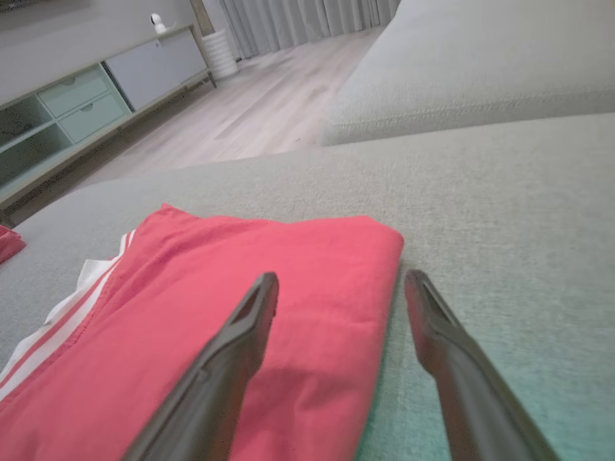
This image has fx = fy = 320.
> How far is it from the red fabric @ (234, 268) over to the spot at (347, 194) in cm?
About 10.6 centimeters
> What distance separates the red fabric @ (234, 268) from the camera in cm?
About 17.3 centimeters
> What's the camera's distance to the spot at (129, 160) in cm?
About 198.0 centimeters
> Find out if the spot at (347, 194) is farther than 50 centimeters from the camera
Yes or no?
No
> How far does the spot at (193, 18) lie from the point of view of this shot in cm?
About 303.3 centimeters
